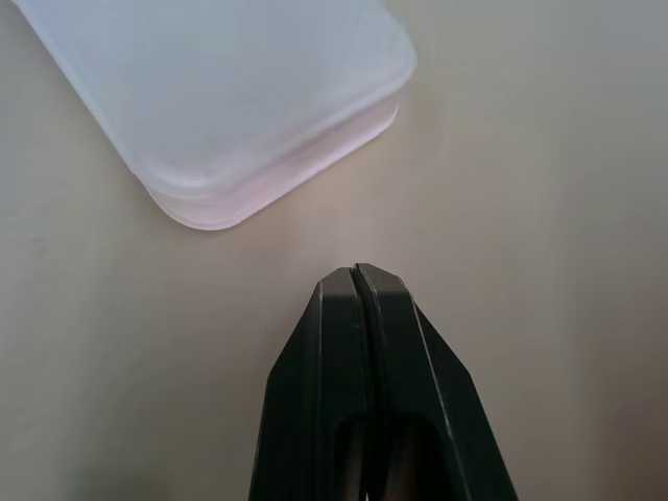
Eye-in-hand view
Let me know the depth of the spot at pixel (379, 22). Use cm.

10.8 centimeters

Guess how far the spot at pixel (360, 102) is from the lens. Use cm.

10.1 centimeters

In this picture, how far from the camera is the spot at pixel (235, 68) (cm)?

9.9 centimeters

camera to the spot at pixel (96, 57) distance pls
Use cm.

9.7 centimeters

From this vantage point, how far off is the spot at pixel (266, 224) (cm)?

11.5 centimeters

The spot at pixel (214, 257) — depth (cm)?

10.9 centimeters

